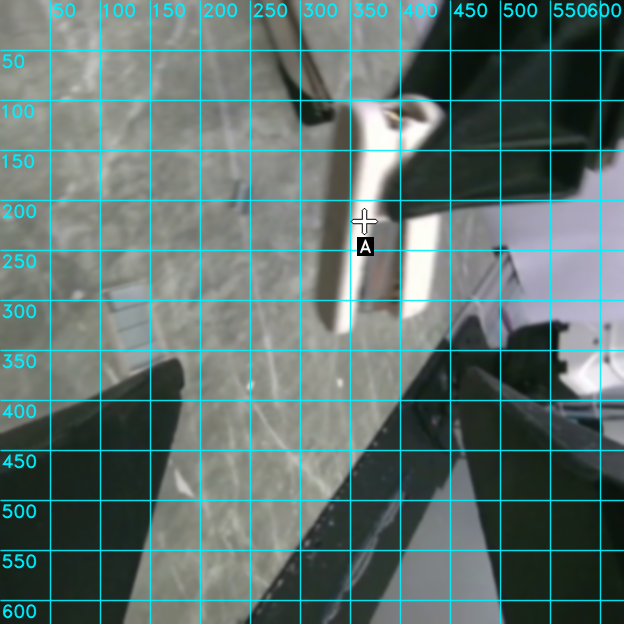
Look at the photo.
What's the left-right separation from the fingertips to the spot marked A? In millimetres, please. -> 15 right
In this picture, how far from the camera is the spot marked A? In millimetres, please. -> 196
